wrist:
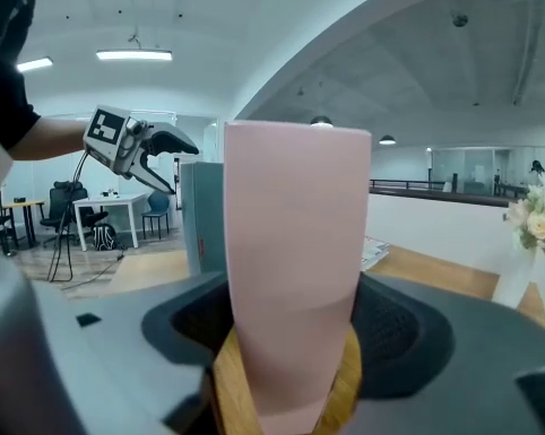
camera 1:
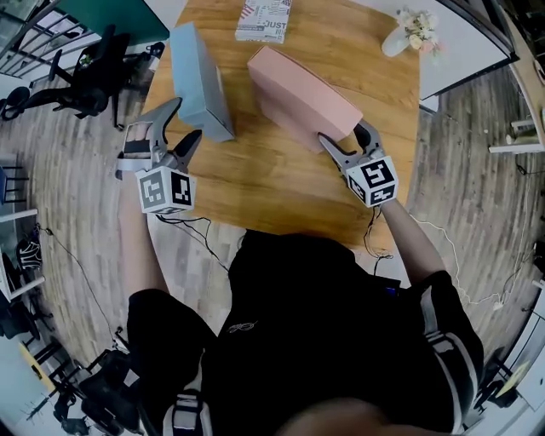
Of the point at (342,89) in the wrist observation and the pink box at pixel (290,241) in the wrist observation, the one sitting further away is the point at (342,89) in the wrist observation.
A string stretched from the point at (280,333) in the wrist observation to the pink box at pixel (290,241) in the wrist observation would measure 6 centimeters.
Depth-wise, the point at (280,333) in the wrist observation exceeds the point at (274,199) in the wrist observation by 2 centimeters.
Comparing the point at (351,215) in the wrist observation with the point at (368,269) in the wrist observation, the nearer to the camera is the point at (351,215) in the wrist observation.
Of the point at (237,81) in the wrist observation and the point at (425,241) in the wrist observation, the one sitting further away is the point at (237,81) in the wrist observation.
